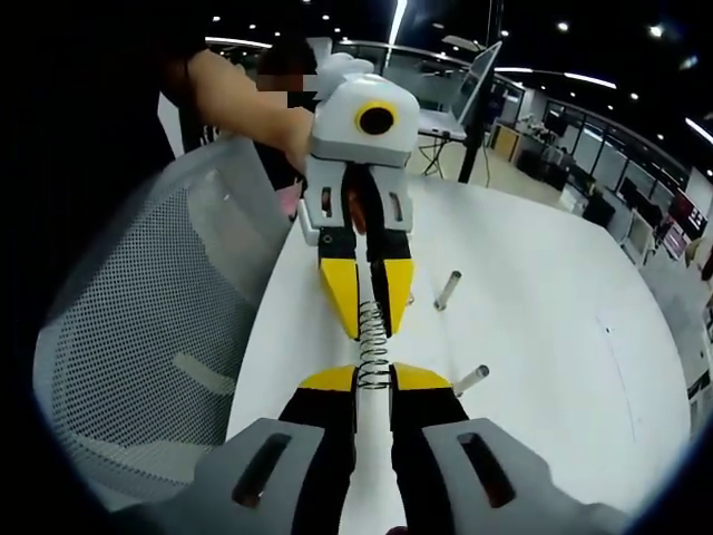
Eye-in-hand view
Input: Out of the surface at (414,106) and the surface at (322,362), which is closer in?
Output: surface at (414,106)
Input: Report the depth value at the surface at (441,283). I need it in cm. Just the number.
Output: 31.2
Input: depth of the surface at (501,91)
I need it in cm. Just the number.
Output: 380.0
